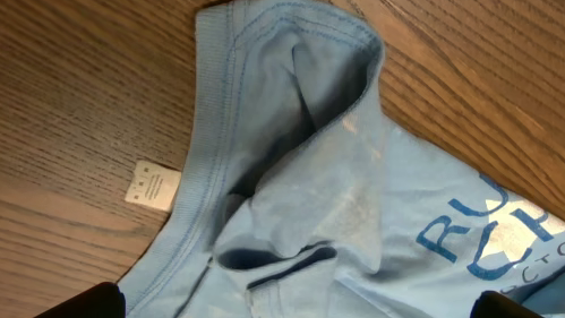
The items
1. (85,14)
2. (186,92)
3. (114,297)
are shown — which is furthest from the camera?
(186,92)

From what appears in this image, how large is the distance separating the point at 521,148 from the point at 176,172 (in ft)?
0.666

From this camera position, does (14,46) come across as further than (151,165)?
No

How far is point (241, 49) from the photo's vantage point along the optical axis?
0.532ft

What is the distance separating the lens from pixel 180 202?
200 mm

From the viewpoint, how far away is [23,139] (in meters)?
0.174

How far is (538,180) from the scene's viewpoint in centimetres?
23.2

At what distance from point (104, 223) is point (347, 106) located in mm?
142

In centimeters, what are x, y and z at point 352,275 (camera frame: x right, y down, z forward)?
(4.4, 7.3, 22.5)

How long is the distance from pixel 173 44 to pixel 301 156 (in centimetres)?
7.4

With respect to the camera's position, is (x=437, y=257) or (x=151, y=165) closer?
(x=151, y=165)

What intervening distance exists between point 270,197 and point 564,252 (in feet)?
0.790

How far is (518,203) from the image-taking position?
228mm

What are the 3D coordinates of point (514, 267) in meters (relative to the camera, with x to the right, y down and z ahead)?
(0.175, 0.082, 0.263)

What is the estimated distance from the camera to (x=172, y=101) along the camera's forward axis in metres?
0.176

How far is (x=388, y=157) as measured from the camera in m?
0.202

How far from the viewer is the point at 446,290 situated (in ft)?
0.845

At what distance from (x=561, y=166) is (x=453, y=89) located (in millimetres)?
106

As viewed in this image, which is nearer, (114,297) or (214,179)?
(114,297)

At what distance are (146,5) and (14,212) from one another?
0.126 m

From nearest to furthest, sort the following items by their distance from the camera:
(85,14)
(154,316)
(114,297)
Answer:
(114,297), (85,14), (154,316)

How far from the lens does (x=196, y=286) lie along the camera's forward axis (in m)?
0.228

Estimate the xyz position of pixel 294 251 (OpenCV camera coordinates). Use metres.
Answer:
(0.007, 0.049, 0.193)
